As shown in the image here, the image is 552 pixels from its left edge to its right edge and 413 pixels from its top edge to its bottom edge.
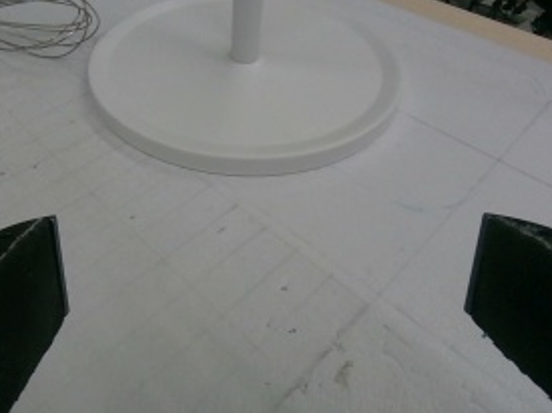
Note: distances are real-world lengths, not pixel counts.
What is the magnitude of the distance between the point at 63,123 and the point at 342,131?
0.541 feet

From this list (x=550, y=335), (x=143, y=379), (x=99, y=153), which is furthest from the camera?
(x=99, y=153)

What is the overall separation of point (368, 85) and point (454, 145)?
0.063m

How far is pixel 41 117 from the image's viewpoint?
25.2 centimetres

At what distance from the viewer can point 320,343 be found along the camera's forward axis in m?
0.177

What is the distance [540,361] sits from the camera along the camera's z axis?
81 millimetres

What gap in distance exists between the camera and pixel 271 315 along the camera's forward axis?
18.2cm

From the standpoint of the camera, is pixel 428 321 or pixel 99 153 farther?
pixel 99 153

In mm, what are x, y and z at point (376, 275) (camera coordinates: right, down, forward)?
(44, 31, 202)

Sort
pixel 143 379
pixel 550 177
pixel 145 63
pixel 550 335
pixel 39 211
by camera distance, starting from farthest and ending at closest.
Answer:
1. pixel 145 63
2. pixel 550 177
3. pixel 39 211
4. pixel 143 379
5. pixel 550 335

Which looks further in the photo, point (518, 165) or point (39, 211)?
point (518, 165)

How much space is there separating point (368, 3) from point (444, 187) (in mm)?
225

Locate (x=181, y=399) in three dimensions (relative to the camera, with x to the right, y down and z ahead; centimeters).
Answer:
(-3.5, 7.1, 15.5)

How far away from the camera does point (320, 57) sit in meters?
0.305

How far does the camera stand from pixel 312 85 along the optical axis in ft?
0.921

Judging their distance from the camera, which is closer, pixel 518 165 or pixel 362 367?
pixel 362 367

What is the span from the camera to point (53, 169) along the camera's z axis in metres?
0.224

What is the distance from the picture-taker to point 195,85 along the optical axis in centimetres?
27.1

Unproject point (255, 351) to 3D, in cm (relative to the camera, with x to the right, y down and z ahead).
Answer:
(-0.8, 5.7, 17.1)

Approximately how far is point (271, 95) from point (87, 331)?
0.173 metres

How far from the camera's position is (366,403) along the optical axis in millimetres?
163

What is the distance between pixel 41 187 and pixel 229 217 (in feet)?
0.331

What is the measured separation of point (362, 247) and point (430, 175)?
2.71 inches
